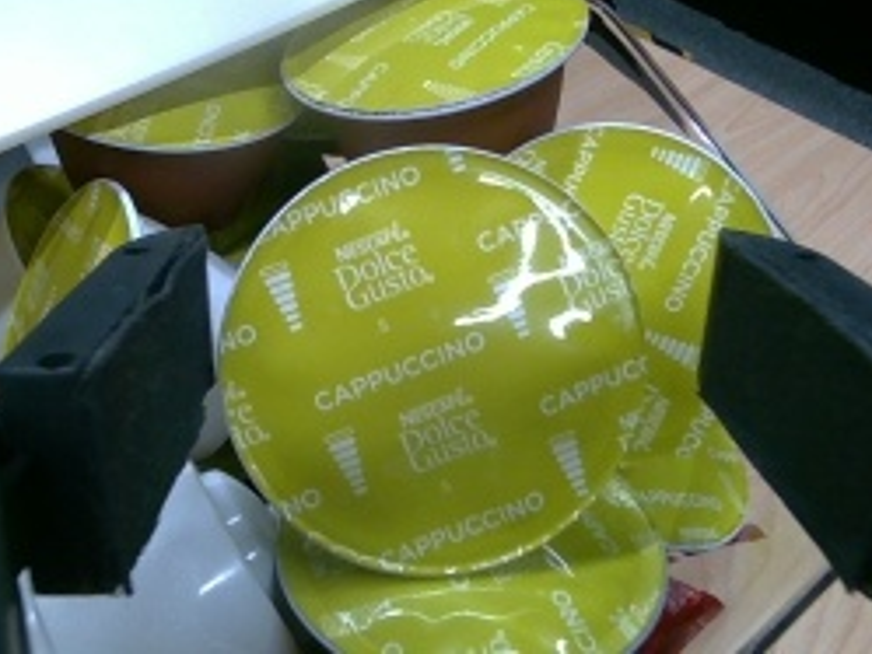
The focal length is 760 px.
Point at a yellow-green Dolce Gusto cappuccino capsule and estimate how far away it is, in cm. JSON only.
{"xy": [432, 361], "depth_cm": 9.1}
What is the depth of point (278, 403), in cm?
9.2
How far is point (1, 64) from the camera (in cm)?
12.3
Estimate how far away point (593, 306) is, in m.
0.092
